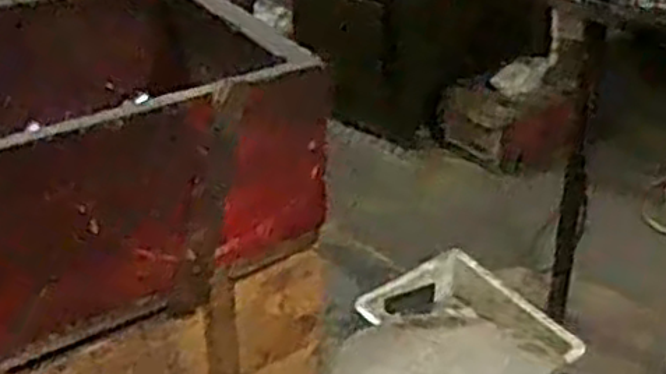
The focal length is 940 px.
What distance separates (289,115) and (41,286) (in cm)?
20.0

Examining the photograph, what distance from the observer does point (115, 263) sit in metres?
0.63

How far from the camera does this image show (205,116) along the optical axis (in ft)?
2.03

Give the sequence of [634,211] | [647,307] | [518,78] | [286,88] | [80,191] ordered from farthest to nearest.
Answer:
[518,78]
[634,211]
[647,307]
[286,88]
[80,191]

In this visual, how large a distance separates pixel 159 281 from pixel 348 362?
0.461 feet

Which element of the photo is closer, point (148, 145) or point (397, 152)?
point (148, 145)

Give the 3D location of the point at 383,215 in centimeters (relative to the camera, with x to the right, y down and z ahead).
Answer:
(14.1, 7.9, 260.0)

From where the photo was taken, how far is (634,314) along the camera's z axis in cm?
206.5

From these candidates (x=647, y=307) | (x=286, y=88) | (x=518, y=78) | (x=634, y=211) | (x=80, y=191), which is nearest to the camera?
(x=80, y=191)

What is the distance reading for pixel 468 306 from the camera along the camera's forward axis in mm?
913

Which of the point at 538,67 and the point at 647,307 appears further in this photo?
the point at 538,67

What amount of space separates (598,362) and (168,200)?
1.44m

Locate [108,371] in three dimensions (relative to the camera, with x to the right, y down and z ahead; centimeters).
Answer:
(-15.5, 12.8, 66.4)

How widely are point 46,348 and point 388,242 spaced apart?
199.3 cm

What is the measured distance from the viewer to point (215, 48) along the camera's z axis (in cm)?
82.3

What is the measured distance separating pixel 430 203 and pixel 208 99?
2.07 meters

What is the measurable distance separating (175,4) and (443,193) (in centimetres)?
190.2

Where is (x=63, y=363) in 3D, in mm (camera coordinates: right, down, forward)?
(-178, 117, 638)

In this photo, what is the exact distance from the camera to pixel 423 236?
8.564 ft

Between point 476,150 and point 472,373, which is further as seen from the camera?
point 476,150

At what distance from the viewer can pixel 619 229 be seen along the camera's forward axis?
7.687ft

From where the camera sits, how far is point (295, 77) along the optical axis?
0.65 meters

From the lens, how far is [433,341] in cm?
66.5
